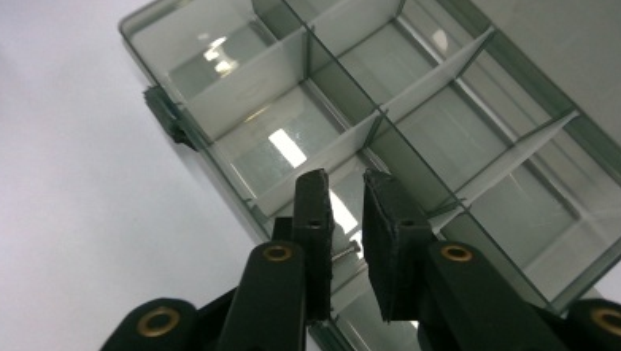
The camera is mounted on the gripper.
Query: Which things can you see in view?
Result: I can see a clear divided plastic box, a small metal piece like a screw, my black gripper jaws and a pale surface.
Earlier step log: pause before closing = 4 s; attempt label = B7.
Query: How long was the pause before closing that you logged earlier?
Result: The logged pause before closing was 4 s.
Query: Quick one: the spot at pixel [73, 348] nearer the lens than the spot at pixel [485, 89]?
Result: Yes
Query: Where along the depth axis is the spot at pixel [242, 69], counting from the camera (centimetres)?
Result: 13.9
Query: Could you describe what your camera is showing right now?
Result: My black gripper jaws are reaching over a clear plastic box divided into compartments, with a small metal piece that looks like a screw near the jaw tips. The box rests at an angle on a plain, pale surface, and bright light reflects off it.
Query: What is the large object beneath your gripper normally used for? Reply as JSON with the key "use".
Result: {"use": "storing and sorting small items"}
